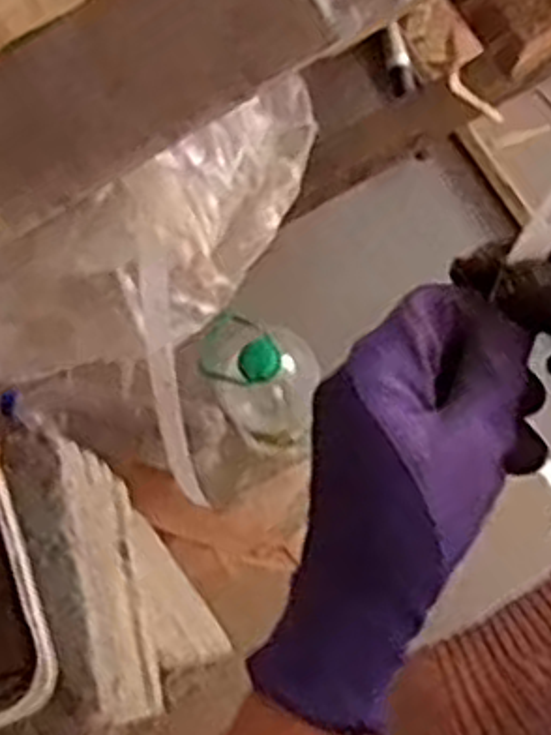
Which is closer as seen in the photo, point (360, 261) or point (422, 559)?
point (422, 559)

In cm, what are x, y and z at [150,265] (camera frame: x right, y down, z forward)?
(-6.2, -5.2, 57.2)

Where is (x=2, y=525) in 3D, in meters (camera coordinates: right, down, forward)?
(-0.162, 0.093, 0.703)

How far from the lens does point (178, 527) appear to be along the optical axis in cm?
137.0

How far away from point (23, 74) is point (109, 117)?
0.045m

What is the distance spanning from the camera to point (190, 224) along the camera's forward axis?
20.97 inches

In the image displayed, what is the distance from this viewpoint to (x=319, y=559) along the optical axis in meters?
0.364

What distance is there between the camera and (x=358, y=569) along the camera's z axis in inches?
14.05

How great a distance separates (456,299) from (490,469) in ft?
0.196

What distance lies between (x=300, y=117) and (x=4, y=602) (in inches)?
13.26

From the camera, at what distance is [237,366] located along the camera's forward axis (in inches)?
42.26

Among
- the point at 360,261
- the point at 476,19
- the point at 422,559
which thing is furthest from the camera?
the point at 360,261

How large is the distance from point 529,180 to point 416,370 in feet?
3.715

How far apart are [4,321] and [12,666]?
219 mm

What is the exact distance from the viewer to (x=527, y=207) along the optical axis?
1.416m

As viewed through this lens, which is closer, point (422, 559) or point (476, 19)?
point (422, 559)

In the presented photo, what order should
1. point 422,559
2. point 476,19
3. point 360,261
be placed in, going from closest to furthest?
point 422,559, point 476,19, point 360,261

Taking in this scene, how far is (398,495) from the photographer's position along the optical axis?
35.8cm

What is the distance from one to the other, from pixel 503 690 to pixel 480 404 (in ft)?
0.803

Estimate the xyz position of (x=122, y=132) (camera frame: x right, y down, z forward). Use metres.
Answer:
(-0.068, -0.106, 0.508)

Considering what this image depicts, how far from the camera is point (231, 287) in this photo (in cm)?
60.9

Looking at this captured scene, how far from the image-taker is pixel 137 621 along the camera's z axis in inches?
35.45
